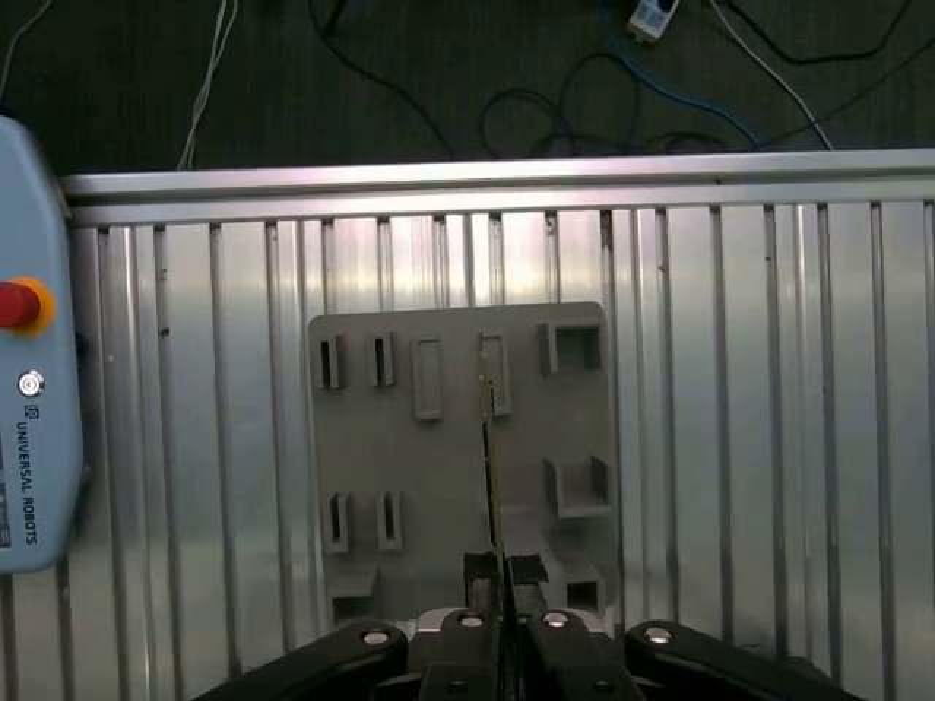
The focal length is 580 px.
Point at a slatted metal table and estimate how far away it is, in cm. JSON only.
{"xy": [744, 437], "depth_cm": 41.7}
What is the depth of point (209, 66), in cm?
125.0
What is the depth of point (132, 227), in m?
0.409
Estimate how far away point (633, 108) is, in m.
1.266
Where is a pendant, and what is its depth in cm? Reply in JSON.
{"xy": [34, 425], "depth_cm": 36.9}
